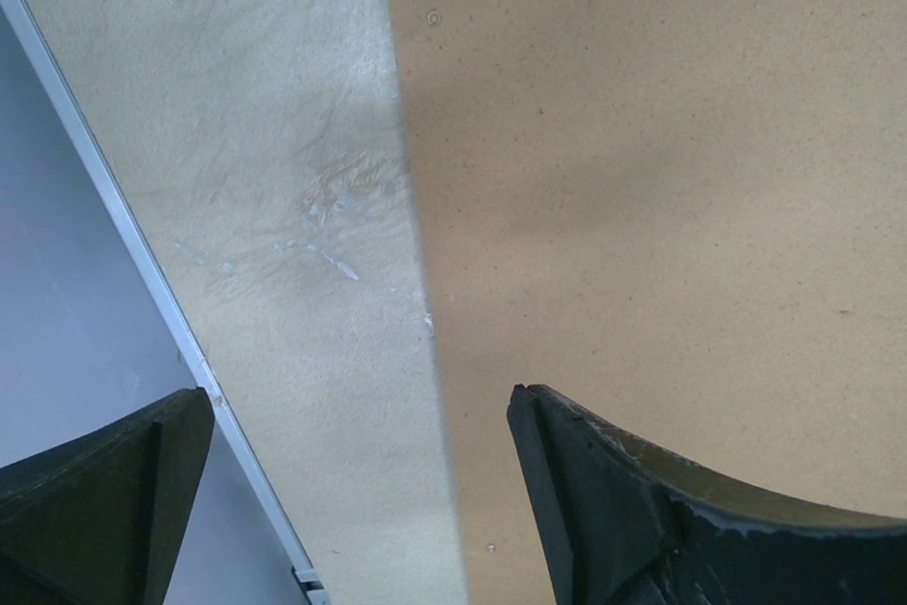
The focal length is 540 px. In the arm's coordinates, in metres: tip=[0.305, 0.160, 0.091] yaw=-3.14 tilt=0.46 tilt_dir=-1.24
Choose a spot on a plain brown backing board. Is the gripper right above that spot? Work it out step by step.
Plain brown backing board: pixel (664, 145)
Where the gripper would land: (401, 296)
Gap right in the image ≈ 0.089 m
Gap up in the image ≈ 0.062 m
Image right, in the arm's axes = (cos(yaw), sin(yaw)) = (cos(-3.14), sin(-3.14)) = (-1.000, -0.002)
Image up, in the arm's axes = (-sin(yaw), cos(yaw)) = (0.002, -1.000)
Move = gap right × image right + gap up × image up = 0.089 × (-1.000, -0.002) + 0.062 × (0.002, -1.000) = (-0.089, -0.062) m
New position = tip + move = (0.305, 0.160) + (-0.089, -0.062) = (0.216, 0.098) m
Distance to move = √((-0.089)² + (-0.062)²) = 0.108 m
Lined up (within 0.02 m)? 0.108 ≥ 0.02, so no
